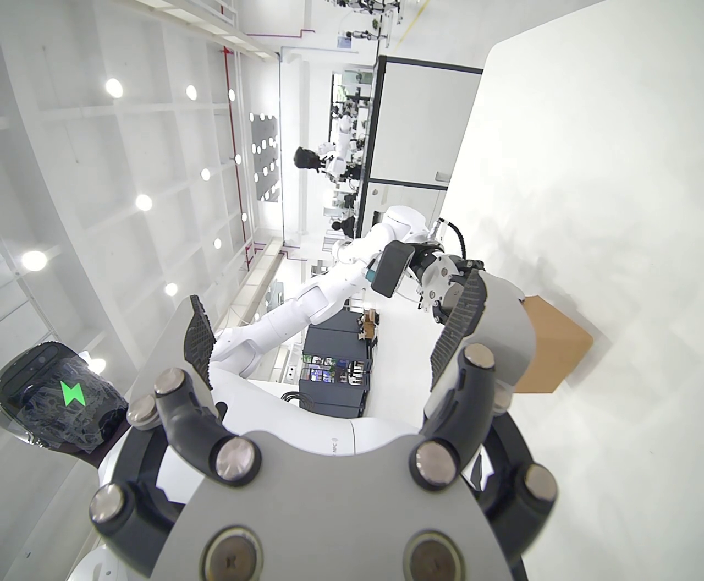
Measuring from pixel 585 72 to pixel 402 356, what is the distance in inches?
120.32

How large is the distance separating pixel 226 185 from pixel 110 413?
18.888 feet

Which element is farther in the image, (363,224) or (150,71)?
(150,71)

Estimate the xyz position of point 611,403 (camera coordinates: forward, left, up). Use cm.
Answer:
(22.3, -25.8, -11.7)

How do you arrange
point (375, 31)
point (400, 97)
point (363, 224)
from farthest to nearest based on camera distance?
point (375, 31) > point (363, 224) > point (400, 97)

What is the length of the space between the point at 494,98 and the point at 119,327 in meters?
4.361

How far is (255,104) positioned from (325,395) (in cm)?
617.5

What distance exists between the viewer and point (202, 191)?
4739mm

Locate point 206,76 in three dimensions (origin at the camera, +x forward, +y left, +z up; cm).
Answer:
(429.8, 224.4, 346.1)

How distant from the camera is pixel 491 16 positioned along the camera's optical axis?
5.662ft

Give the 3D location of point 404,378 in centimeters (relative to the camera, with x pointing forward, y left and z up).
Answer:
(283.5, -70.3, -107.5)

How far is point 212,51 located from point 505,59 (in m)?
6.012

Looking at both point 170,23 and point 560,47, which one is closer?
point 560,47

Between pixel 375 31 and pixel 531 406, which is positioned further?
pixel 375 31

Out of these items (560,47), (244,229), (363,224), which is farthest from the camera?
(244,229)

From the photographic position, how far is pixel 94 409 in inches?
18.08

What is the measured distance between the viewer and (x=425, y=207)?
100.4 centimetres

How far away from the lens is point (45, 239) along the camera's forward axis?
2.713 m

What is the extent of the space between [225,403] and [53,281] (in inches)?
147.32

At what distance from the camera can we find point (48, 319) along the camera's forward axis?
271.8cm

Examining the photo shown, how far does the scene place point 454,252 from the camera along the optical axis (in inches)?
24.28

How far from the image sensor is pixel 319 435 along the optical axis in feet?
1.618

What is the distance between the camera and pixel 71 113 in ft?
8.356
